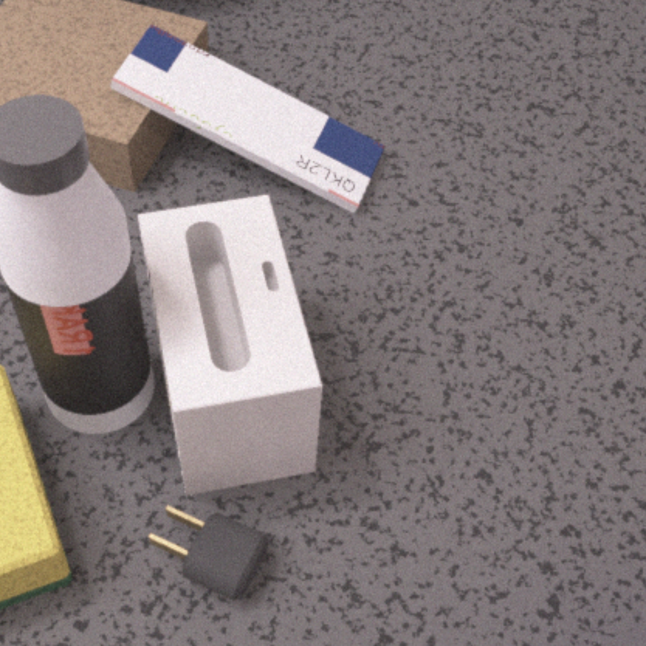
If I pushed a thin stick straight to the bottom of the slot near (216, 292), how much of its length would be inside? 2.2 cm
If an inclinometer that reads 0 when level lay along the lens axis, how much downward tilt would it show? 54°
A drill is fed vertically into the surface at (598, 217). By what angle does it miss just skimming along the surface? 90°
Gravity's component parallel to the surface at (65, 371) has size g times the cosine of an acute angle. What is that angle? 0°
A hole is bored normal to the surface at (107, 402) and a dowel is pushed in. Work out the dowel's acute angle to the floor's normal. 90°
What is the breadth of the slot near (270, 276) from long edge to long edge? 0.5 cm
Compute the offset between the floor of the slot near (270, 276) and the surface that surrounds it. 0.8 cm
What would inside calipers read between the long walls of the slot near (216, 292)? 1.4 cm
